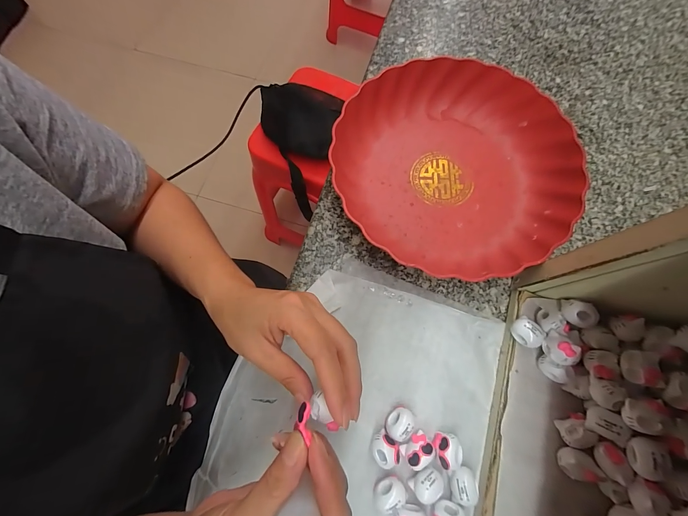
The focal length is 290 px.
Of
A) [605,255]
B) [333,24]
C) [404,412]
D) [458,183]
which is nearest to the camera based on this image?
[605,255]

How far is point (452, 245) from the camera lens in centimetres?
30.2

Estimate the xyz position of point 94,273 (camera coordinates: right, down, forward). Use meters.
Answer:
(-0.167, 0.011, 0.193)

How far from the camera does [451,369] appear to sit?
0.27 meters

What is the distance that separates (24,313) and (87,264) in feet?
0.14

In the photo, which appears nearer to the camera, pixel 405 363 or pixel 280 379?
pixel 280 379

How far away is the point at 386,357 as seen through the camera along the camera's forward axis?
27.1cm

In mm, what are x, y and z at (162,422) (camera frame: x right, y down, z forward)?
(-144, 131, 230)

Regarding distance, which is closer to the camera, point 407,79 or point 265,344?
point 265,344

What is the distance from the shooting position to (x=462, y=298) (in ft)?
0.95

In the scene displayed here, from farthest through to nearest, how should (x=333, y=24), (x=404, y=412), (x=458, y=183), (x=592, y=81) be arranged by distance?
(x=333, y=24) > (x=592, y=81) > (x=458, y=183) > (x=404, y=412)

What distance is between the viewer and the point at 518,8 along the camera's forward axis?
412 millimetres

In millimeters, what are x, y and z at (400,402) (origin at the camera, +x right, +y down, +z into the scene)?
(51, 130, 261)

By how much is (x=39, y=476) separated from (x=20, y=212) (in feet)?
0.48

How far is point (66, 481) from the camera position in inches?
6.60

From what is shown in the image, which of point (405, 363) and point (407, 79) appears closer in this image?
point (405, 363)

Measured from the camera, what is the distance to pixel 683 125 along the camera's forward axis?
1.157 ft

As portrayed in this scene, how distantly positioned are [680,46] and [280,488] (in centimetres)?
68.0

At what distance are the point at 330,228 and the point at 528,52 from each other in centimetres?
36.5

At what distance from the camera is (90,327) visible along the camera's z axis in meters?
0.18

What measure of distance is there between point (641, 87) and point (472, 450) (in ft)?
1.59

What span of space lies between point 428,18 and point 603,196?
1.071ft

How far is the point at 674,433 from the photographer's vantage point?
0.20 metres
